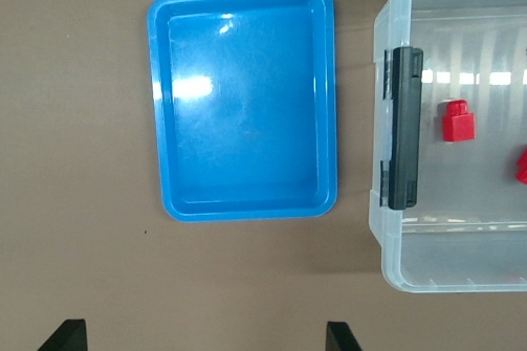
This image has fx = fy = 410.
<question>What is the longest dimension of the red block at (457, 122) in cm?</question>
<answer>5.8</answer>
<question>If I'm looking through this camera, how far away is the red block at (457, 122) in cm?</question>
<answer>57.1</answer>
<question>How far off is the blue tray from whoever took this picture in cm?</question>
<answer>60.6</answer>
